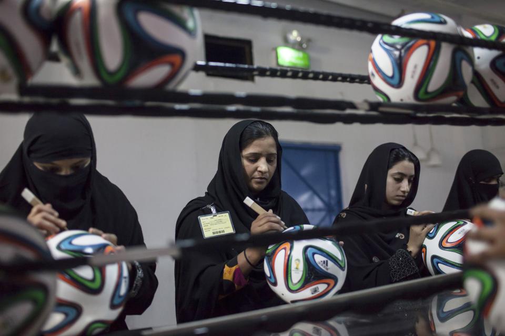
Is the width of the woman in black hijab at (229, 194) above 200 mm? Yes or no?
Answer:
yes
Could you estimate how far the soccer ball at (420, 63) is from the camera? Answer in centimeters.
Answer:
154.1 cm or so.
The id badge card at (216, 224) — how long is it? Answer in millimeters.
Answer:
Maybe 94 mm.
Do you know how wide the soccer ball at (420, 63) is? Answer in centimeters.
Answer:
I'd estimate 21.4 cm.
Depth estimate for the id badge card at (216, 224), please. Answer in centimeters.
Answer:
Estimated at 219.8 cm.
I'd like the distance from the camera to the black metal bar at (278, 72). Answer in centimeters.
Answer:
171.8 cm from the camera.
